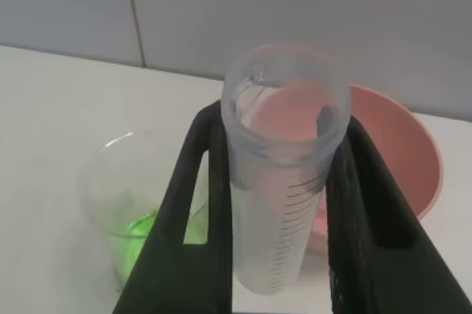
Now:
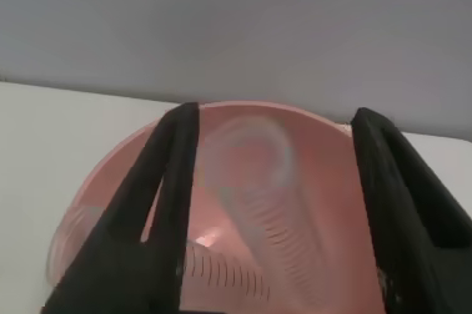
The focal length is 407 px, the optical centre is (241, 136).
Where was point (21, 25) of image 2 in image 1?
[175, 30]
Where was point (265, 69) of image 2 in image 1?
[334, 65]
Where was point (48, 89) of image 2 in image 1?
[179, 74]
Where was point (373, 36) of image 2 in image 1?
[408, 45]
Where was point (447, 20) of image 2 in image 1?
[456, 37]
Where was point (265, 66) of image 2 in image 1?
[334, 63]
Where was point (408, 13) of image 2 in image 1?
[432, 31]
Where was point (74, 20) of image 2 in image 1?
[212, 28]
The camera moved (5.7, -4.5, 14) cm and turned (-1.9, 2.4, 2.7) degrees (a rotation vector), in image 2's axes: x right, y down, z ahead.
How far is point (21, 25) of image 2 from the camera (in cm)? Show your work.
Match in image 1: (175, 30)
Lens distortion: small
With the camera's turn undone = (175, 30) rotated by (1.9, -2.4, -2.7) degrees = (151, 18)
Parallax in x = 151 - 21 = 130 px
Pixels from centre = 151 - 241 = -90 px
Depth = (focal length · move right - pixels from centre · move ahead) / parallax = (407 · 5.7 - (-90) · 14) / 130 = (2319.9 - (-1260)) / 130 = 3579.9 / 130 = 27.5 cm
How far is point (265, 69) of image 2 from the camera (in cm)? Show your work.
Match in image 1: (334, 65)
Lens distortion: small
With the camera's turn undone = (334, 65) rotated by (1.9, -2.4, -2.7) degrees = (313, 48)
Parallax in x = 313 - 265 = 48 px
Pixels from centre = 313 - 241 = 72 px
Depth = (focal length · move right - pixels from centre · move ahead) / parallax = (407 · 5.7 - 72 · 14) / 48 = (2319.9 - 1008) / 48 = 1311.9 / 48 = 27.3 cm
